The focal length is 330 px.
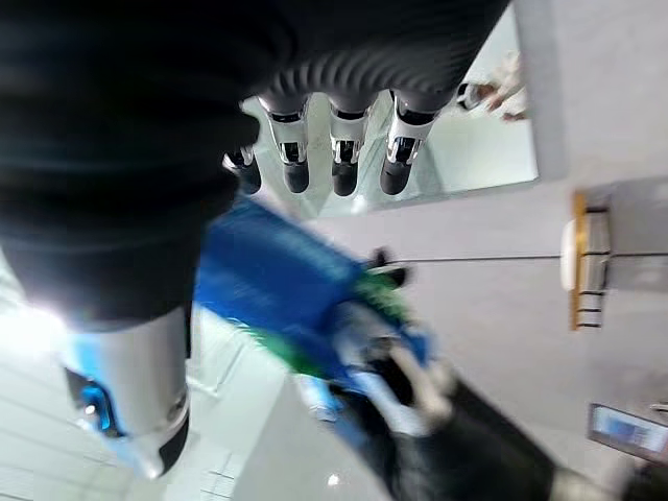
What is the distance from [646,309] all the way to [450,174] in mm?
510

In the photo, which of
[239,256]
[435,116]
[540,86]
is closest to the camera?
[435,116]

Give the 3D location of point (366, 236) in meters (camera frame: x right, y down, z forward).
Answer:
(0.141, -0.087, 0.954)

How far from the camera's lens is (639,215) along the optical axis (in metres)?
0.556

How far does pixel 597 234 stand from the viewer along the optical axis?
541 mm

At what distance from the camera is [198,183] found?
67 mm

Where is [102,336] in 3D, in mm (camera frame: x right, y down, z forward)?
(-46, 15, 70)

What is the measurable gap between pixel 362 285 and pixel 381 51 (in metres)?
0.142

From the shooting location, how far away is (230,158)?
14.2cm

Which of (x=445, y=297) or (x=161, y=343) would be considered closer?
(x=161, y=343)

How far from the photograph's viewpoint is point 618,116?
1.531 ft

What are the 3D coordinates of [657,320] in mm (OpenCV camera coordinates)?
(729, 118, 699)

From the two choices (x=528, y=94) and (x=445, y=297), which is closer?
(x=528, y=94)

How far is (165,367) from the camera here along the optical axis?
0.276 feet

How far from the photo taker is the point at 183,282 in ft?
0.248

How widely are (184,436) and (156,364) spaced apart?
0.057m

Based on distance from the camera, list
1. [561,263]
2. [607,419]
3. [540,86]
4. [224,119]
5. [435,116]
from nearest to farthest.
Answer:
[224,119]
[435,116]
[540,86]
[561,263]
[607,419]

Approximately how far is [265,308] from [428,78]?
136 mm

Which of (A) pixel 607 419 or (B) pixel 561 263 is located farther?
(A) pixel 607 419

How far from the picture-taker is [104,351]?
2.82 inches

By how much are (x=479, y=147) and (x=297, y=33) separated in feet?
2.054

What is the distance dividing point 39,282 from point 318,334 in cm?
14.7

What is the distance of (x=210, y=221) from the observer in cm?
7.5
